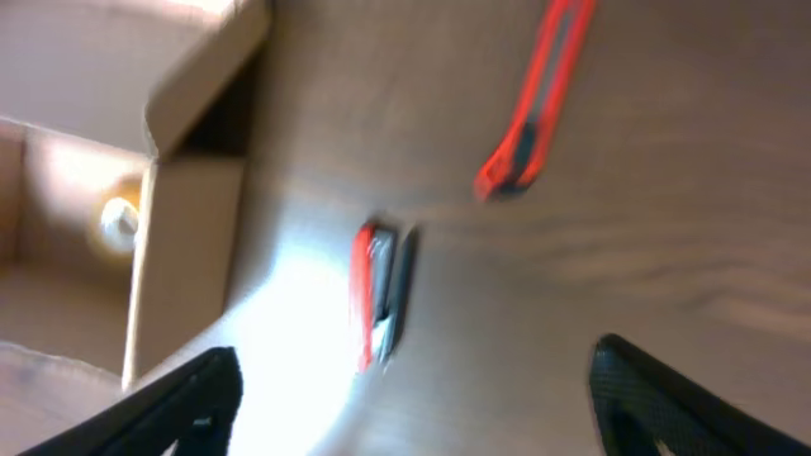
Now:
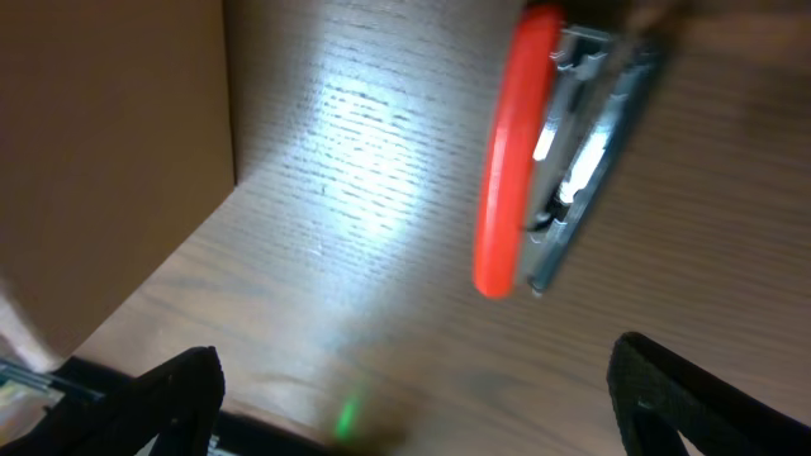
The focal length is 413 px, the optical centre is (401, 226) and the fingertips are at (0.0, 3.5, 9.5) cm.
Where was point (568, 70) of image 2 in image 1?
[375, 253]
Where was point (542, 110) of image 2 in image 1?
[368, 270]
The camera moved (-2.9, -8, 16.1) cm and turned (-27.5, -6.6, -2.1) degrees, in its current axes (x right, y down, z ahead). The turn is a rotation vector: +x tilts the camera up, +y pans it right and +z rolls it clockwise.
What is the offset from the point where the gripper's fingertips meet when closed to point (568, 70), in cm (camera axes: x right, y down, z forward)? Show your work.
Match in image 1: (375, 253)
Lens distortion: small
With the camera's turn undone = (375, 253) rotated by (27.5, 6.6, 2.1) degrees = (426, 44)
Parallax in x = 426 - 568 = -142 px
Pixels from centre = 426 - 401 = 25 px
Depth = (focal length * move right - pixels from centre * move ahead) / parallax = (413 * (-2.9) - 25 * 16.1) / (-142) = (-1197.7 - 402.5) / (-142) = -1600.2 / (-142) = 11.3 cm
Right of the camera = (x - centre x) * depth / focal length = (568 - 401) * 11.3 / 413 = 4.6 cm
Down from the camera = (y - centre y) * depth / focal length = (70 - 226) * 11.3 / 413 = -4.3 cm
From the fingertips = (right, down, depth) - fingertips = (4.6, -4.3, 11.3) - (0.0, 3.5, 9.5) = (4.6, -7.8, 1.8) cm
Between the fingers? no
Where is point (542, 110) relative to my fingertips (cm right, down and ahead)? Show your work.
Match in image 1: (368, 270)
Lens distortion: small
With the camera's turn undone = (368, 270) rotated by (27.5, 6.6, 2.1) degrees = (418, 64)
Parallax in x = 418 - 542 = -124 px
Pixels from centre = 418 - 401 = 17 px
Depth = (focal length * move right - pixels from centre * move ahead) / parallax = (413 * (-2.9) - 17 * 16.1) / (-124) = (-1197.7 - 273.7) / (-124) = -1471.4 / (-124) = 11.9 cm
Right of the camera = (x - centre x) * depth / focal length = (542 - 401) * 11.9 / 413 = 4.1 cm
Down from the camera = (y - centre y) * depth / focal length = (110 - 226) * 11.9 / 413 = -3.3 cm
From the fingertips = (right, down, depth) - fingertips = (4.1, -3.3, 11.9) - (0.0, 3.5, 9.5) = (4.1, -6.8, 2.4) cm
Between the fingers? no
